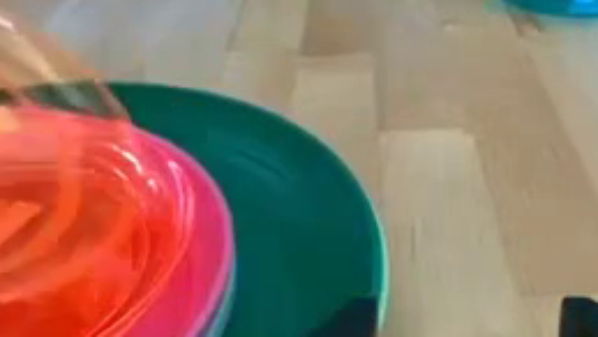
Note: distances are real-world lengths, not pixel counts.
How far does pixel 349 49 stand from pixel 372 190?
0.159 m

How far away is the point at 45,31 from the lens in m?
0.550

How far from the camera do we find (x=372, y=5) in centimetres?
53.8

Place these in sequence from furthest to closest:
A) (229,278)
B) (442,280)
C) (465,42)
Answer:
(465,42)
(442,280)
(229,278)

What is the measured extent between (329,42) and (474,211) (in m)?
0.204

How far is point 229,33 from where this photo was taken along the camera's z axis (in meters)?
0.517

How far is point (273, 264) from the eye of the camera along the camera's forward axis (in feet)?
0.890

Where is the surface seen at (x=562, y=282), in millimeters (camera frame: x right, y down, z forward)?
(101, 44, 274)

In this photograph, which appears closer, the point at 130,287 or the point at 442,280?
the point at 130,287

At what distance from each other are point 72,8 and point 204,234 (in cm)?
39.9

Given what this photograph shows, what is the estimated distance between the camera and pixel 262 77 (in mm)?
452

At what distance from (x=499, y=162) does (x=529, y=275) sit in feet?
0.270

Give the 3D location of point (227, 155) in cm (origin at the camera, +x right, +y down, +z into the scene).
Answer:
(-2.8, -0.5, 31.0)

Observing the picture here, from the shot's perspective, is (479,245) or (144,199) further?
(479,245)

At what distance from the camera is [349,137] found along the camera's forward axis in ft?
1.258

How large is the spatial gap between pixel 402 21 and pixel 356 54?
0.059 m

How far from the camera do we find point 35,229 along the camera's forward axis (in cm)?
25.7

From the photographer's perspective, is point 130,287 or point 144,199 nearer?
point 130,287

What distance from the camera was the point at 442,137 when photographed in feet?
1.228

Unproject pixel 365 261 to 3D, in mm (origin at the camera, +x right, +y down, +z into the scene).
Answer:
(22, 30, 239)

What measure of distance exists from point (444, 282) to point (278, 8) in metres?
0.317

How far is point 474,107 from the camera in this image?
0.397 meters

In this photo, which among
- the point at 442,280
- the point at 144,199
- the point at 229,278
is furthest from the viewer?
the point at 442,280
